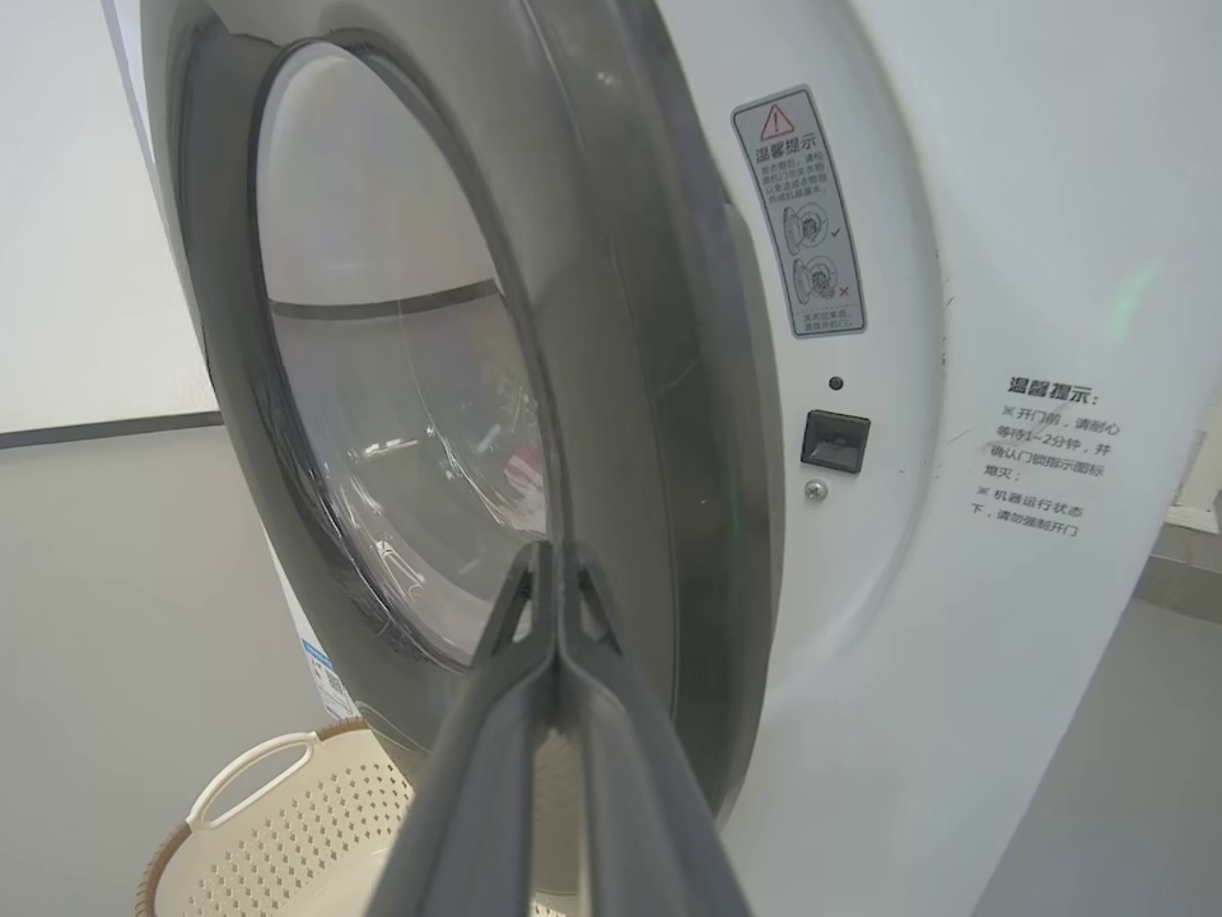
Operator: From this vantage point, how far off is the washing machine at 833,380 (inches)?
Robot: 8.2 inches.
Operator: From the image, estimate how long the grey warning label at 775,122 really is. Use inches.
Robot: 3.0 inches.
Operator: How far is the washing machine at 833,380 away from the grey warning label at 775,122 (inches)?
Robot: 3.3 inches.
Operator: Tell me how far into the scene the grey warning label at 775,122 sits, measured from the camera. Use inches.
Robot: 7.4 inches.
